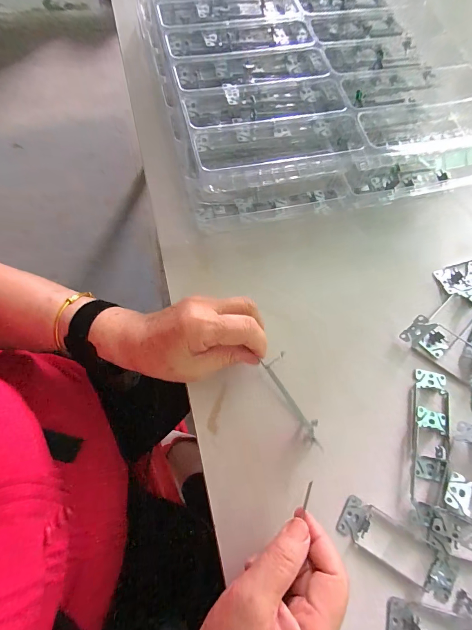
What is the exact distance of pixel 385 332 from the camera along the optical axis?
345 mm

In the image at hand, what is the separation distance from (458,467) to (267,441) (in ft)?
0.609

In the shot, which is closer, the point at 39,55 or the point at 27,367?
the point at 27,367

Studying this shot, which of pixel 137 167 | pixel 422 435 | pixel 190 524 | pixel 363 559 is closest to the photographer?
pixel 363 559

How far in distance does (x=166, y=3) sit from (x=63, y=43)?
175.0 cm

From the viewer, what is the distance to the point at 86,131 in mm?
1465

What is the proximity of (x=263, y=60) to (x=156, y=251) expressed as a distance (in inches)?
45.52

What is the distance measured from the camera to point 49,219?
144.6 centimetres

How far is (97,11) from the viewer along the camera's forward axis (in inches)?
65.94

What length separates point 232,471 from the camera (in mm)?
279

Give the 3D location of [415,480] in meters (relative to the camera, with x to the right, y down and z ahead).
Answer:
(0.171, 0.159, 0.291)

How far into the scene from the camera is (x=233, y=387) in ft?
1.017

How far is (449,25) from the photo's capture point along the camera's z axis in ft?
2.634

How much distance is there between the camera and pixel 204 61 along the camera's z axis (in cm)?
35.3

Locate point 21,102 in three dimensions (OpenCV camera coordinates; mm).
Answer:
(-1044, -1026, 1490)

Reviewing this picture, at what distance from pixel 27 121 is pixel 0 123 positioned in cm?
12.5

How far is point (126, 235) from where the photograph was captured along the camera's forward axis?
1467mm

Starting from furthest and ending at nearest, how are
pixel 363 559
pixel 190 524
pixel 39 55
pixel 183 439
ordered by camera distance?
pixel 39 55 > pixel 183 439 > pixel 190 524 > pixel 363 559

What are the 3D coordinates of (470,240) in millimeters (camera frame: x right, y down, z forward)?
(295, -92, 395)

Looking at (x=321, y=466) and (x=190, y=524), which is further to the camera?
(x=190, y=524)

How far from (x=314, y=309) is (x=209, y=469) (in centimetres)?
20.1

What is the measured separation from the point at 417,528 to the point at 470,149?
0.375 metres

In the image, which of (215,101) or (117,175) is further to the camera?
(117,175)
